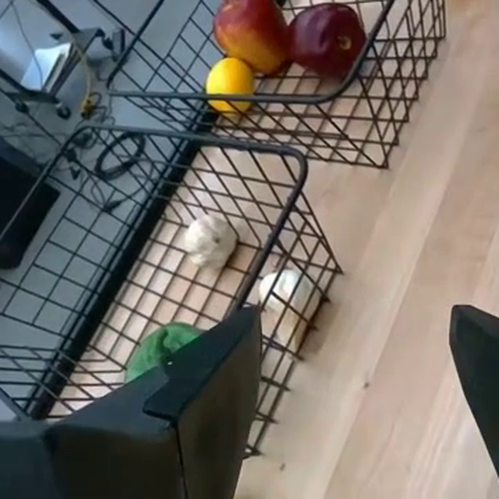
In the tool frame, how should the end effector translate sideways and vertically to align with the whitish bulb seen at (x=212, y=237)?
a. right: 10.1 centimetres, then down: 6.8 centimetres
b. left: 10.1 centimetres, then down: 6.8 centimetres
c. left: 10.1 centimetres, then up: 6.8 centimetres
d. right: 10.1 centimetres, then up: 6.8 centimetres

b

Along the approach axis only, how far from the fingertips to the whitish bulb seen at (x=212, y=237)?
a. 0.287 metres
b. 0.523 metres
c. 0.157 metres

a

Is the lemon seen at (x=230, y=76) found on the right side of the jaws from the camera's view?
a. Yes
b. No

b

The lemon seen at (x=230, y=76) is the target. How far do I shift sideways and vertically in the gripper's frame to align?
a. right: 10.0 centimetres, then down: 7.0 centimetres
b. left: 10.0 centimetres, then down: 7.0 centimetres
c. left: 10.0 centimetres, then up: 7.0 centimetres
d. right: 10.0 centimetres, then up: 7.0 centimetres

c

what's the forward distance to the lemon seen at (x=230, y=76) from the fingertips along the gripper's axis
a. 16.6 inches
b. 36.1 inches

a

